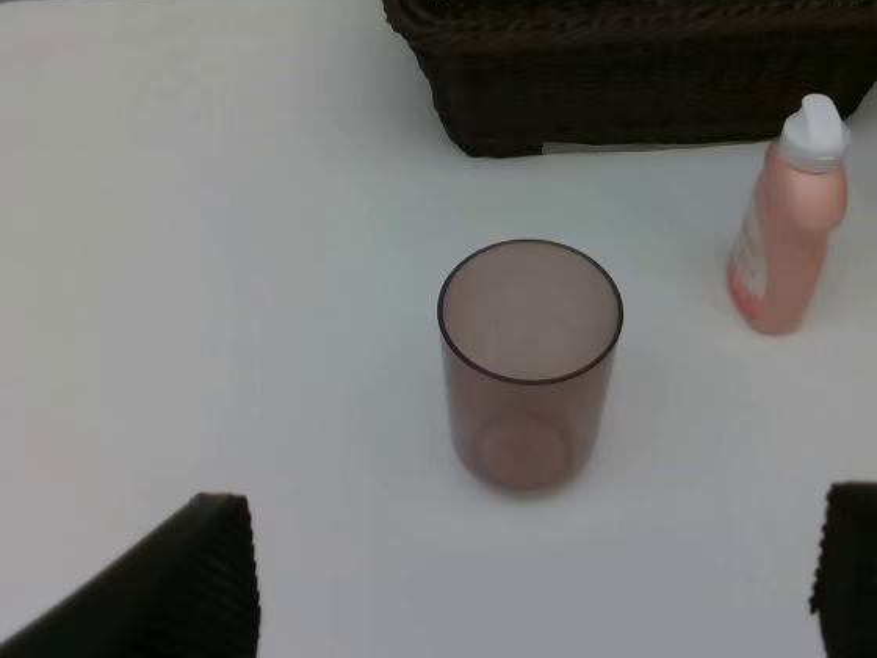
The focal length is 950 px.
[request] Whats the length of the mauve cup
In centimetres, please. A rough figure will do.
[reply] 11 centimetres
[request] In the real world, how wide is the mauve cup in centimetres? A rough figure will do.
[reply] 6 centimetres
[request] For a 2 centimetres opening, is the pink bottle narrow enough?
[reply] no
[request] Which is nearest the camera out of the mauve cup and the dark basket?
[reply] the mauve cup
